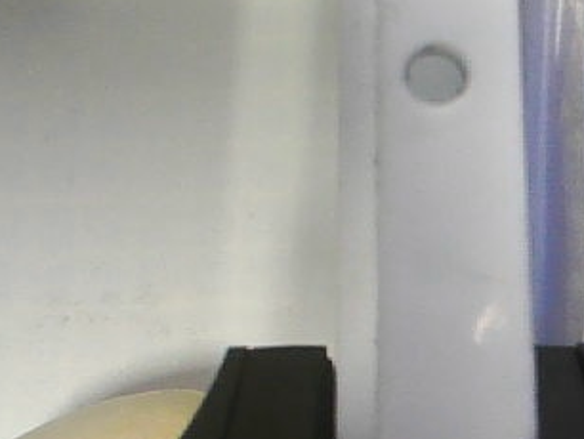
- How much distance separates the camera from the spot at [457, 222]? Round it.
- Close to 8cm.
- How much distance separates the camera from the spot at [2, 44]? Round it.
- Close to 33cm.
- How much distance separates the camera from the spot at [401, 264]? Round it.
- Close to 8cm.
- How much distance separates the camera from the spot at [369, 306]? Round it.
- Close to 9cm.
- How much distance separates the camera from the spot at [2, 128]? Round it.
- Close to 32cm.
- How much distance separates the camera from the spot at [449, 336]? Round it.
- Close to 8cm.
